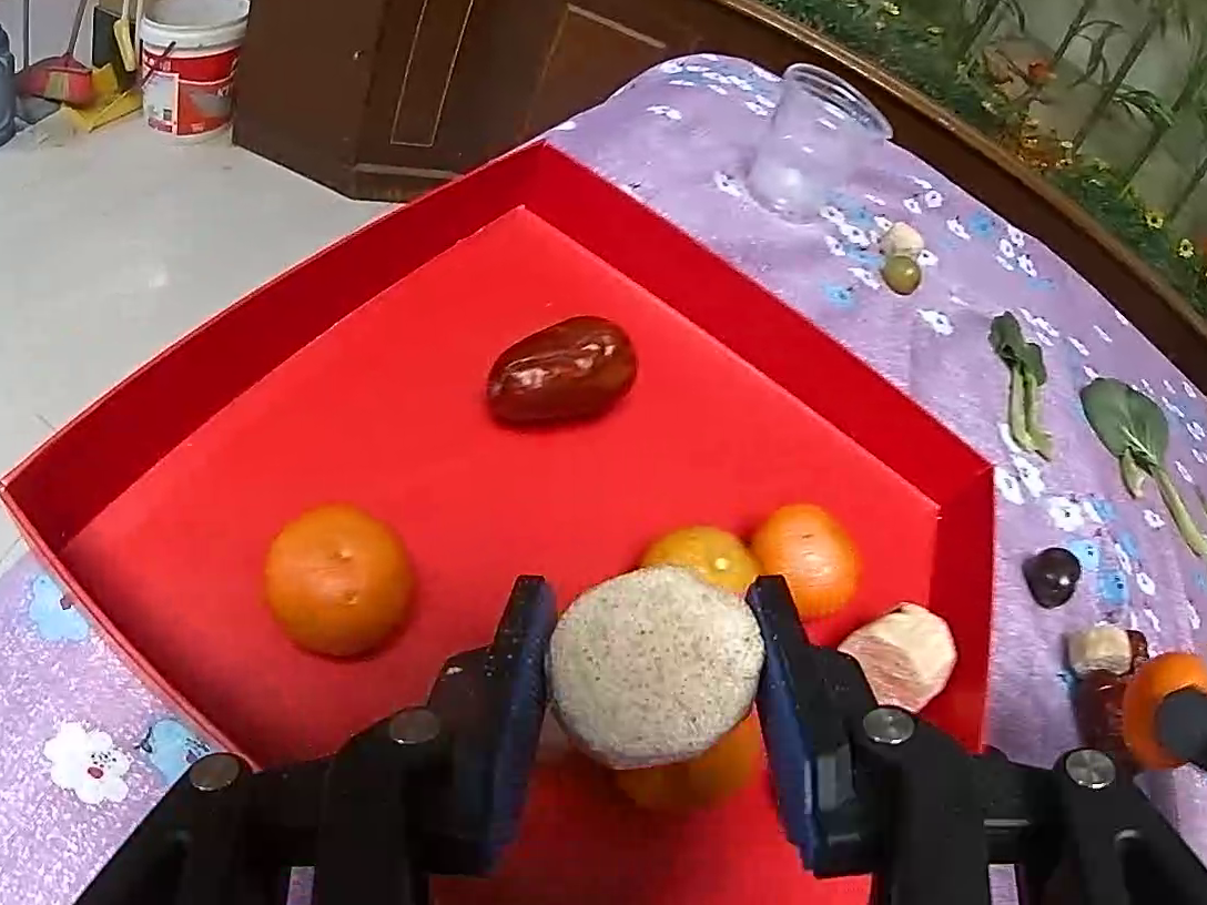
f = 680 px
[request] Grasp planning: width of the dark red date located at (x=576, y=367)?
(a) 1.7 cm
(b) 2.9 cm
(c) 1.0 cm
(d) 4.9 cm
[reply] (b) 2.9 cm
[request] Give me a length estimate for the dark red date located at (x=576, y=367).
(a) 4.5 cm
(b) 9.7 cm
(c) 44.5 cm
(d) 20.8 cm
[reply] (a) 4.5 cm
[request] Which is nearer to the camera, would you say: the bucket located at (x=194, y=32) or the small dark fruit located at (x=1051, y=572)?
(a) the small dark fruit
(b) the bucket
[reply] (a) the small dark fruit
